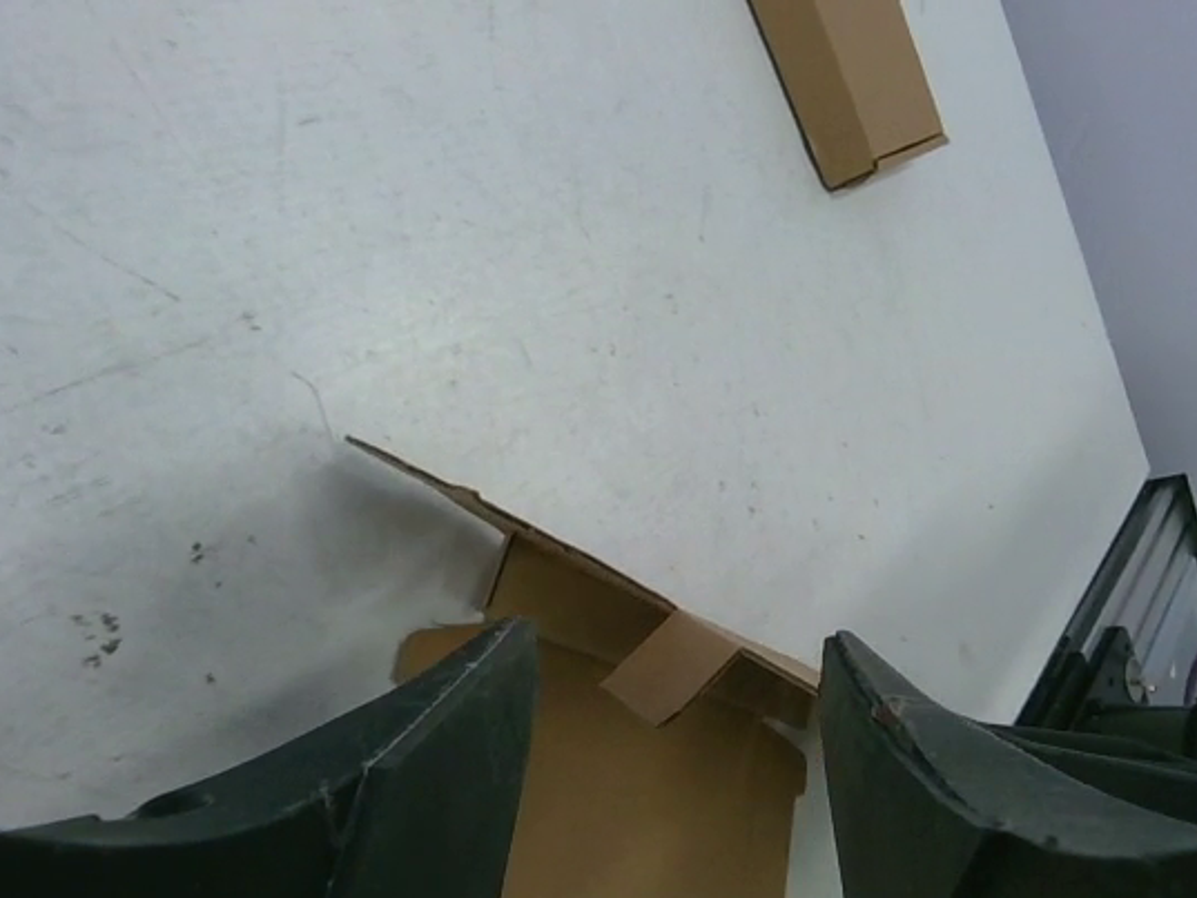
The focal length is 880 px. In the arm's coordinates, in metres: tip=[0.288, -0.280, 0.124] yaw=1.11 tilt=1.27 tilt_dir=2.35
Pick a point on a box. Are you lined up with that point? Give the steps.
Box: pixel (845, 54)
Going straight down, the gripper lands at: (384, 679)
Offset right in the picture ≈ 0.157 m
Offset up in the picture ≈ 0.272 m
Picture right, in the arm's axes = (cos(yaw), sin(yaw)) = (cos(1.11), sin(1.11)) = (0.445, 0.896)
Picture up, in the arm's axes = (-sin(yaw), cos(yaw)) = (-0.896, 0.445)
Move = offset right × picture right + offset up × picture up = 0.157 × (0.445, 0.896) + 0.272 × (-0.896, 0.445) = (-0.174, 0.262) m
New position = tip + move = (0.288, -0.280) + (-0.174, 0.262) = (0.114, -0.018) m
Distance to move = √((-0.174)² + 0.262²) = 0.315 m
Lined up (within 0.02 m)? 0.315 ≥ 0.02, so no
